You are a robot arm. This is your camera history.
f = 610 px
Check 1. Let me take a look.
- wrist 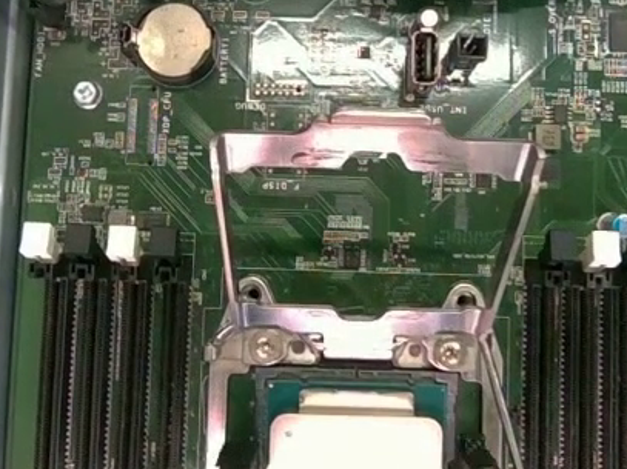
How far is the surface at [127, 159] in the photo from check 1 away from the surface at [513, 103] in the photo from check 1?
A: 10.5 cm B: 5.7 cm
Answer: A
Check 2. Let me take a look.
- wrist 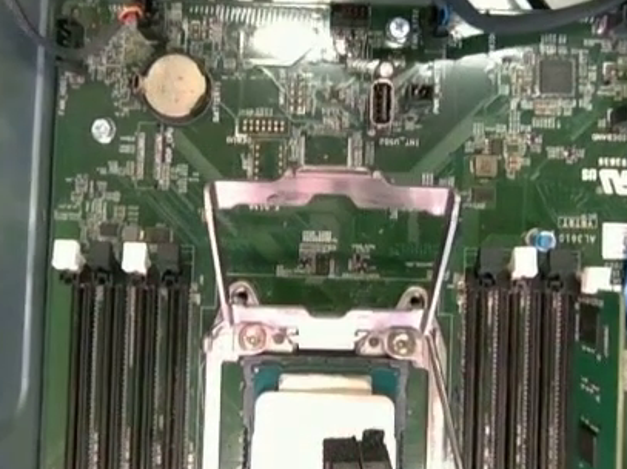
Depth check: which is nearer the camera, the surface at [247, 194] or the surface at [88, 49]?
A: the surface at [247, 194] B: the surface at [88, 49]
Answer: A
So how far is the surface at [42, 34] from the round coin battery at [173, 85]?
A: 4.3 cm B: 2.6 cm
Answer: A
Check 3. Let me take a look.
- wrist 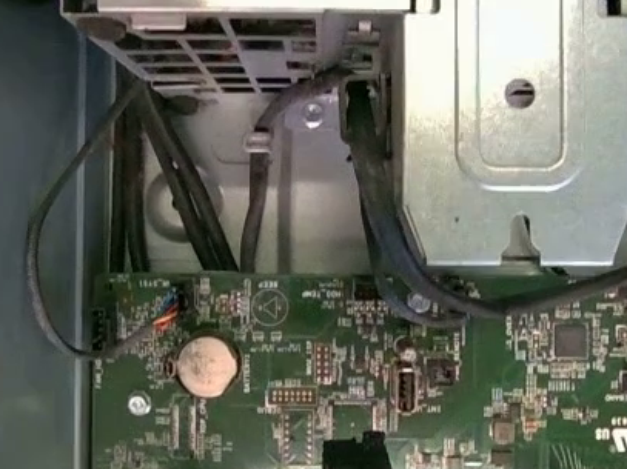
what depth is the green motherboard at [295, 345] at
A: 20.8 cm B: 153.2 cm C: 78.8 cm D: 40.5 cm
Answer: A
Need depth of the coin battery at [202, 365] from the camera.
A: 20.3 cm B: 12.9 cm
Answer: A
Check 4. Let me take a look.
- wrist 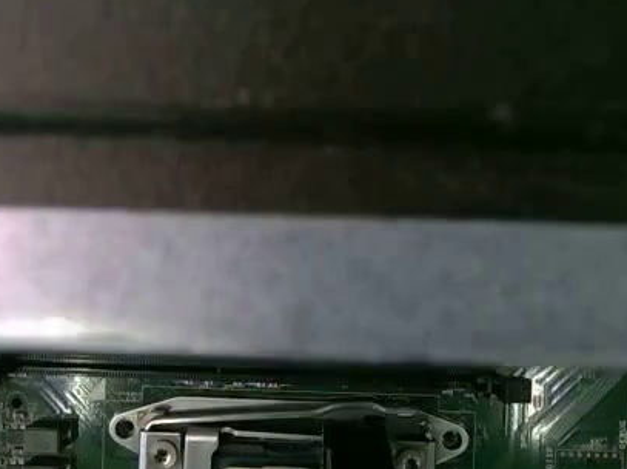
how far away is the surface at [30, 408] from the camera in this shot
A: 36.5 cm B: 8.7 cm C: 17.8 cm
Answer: C
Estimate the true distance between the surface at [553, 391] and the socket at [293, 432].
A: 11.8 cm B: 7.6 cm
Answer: B
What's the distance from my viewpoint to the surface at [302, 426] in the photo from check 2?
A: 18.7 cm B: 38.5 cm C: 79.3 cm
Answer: A
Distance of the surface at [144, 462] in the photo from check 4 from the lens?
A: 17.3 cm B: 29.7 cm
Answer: A
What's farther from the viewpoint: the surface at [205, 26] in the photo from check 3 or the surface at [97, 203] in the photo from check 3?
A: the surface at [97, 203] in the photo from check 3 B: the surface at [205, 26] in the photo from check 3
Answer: A
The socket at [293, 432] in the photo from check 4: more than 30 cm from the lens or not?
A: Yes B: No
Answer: B
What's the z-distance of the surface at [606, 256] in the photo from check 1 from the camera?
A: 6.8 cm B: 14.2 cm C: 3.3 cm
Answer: B
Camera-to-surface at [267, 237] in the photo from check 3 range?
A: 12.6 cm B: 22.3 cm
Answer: B
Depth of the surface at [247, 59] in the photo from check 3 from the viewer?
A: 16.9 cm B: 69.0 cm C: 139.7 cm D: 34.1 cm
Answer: A
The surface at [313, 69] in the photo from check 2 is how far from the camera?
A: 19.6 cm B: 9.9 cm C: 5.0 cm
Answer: A
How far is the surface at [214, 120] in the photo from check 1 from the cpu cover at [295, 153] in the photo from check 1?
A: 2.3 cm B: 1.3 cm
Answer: A
